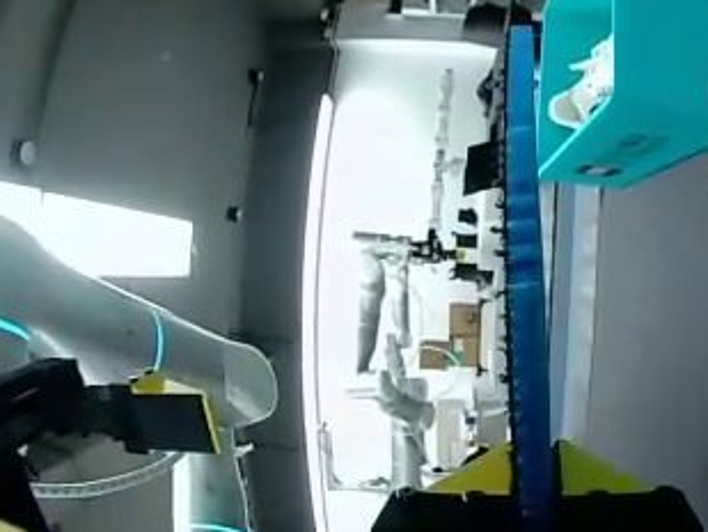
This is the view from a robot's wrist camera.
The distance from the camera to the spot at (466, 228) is 4150 millimetres.
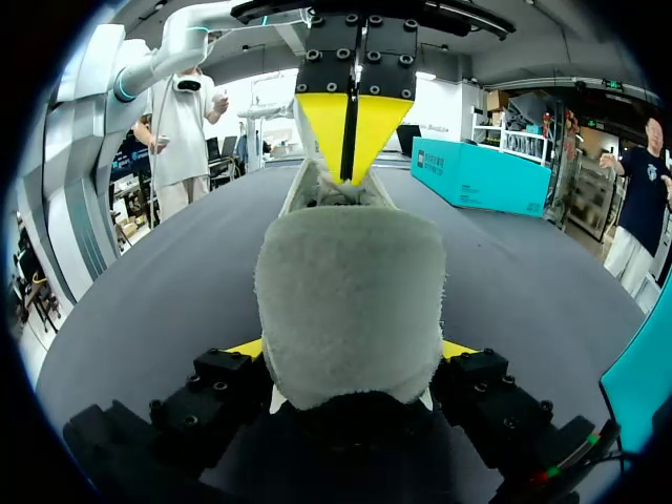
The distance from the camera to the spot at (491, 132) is 3291 millimetres.
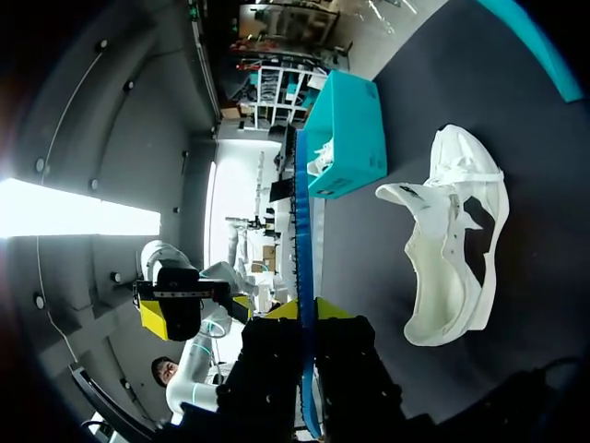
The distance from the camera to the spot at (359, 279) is 537 millimetres.
